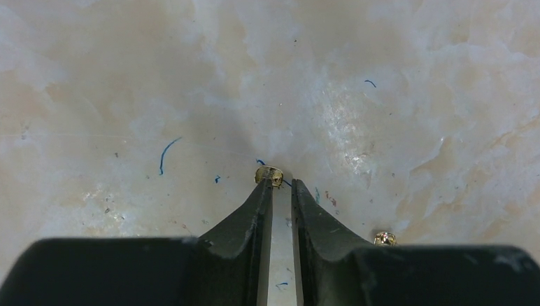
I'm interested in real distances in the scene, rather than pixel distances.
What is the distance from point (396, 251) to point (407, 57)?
14.1 centimetres

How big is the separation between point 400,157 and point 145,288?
0.15 m

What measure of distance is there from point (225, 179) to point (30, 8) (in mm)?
115

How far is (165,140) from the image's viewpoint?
5.86 inches

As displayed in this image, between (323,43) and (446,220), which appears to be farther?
(446,220)

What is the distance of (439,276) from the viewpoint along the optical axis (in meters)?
0.03

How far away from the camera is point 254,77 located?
0.478 feet

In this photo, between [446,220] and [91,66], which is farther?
[446,220]

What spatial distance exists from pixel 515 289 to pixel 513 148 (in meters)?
0.17

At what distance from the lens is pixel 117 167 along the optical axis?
0.15 m

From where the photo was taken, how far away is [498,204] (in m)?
0.17

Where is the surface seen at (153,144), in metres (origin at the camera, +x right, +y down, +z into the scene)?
(-0.057, -0.004, 0.149)

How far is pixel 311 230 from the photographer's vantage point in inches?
3.35

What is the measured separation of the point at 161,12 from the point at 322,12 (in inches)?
2.96

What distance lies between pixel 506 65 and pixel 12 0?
238 millimetres

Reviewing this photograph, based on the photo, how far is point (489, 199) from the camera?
0.17m

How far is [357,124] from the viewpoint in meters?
0.15

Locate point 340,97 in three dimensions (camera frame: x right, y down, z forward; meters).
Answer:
(0.036, -0.028, 0.150)

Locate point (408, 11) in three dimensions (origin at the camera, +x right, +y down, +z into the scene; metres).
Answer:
(0.068, -0.070, 0.144)

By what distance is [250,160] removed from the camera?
0.15 meters
